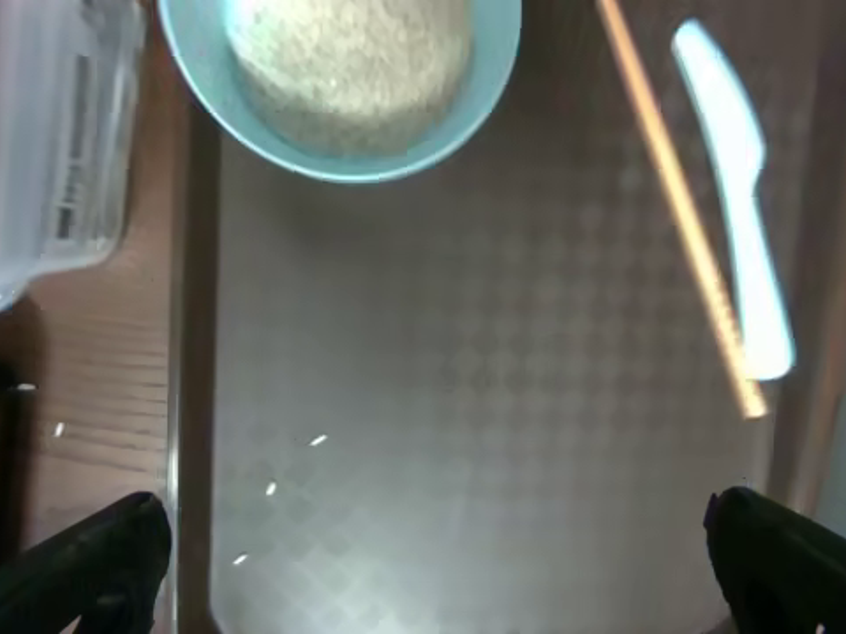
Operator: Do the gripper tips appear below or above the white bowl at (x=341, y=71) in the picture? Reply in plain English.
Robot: In the picture, the gripper tips are below the white bowl at (x=341, y=71).
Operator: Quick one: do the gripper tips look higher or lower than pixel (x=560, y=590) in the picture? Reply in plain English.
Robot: The gripper tips are higher in the picture.
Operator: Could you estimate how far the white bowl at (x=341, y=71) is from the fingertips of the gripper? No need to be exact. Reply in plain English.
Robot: The white bowl at (x=341, y=71) is 19 centimeters away.
